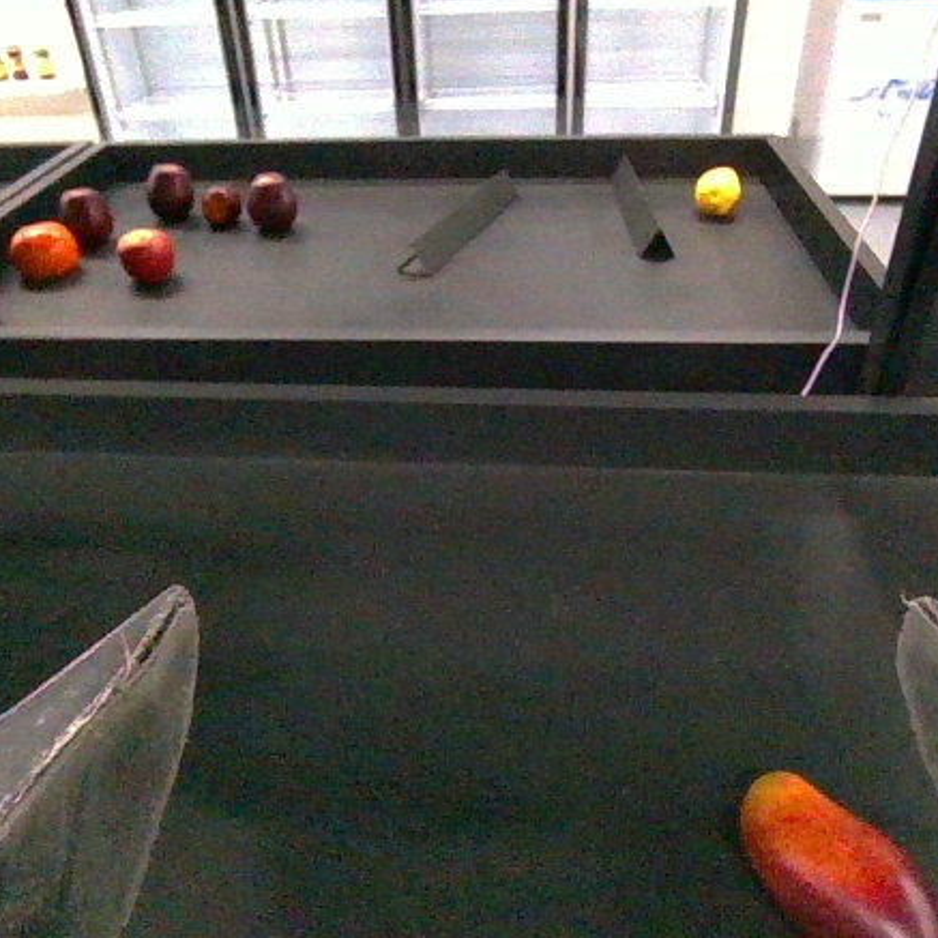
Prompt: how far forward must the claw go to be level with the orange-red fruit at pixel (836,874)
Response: Around 18.3 centimetres

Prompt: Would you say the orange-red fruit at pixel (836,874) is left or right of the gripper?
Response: Right

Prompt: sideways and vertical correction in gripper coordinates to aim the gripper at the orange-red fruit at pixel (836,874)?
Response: Right by 17.2 centimetres / down by 33.7 centimetres

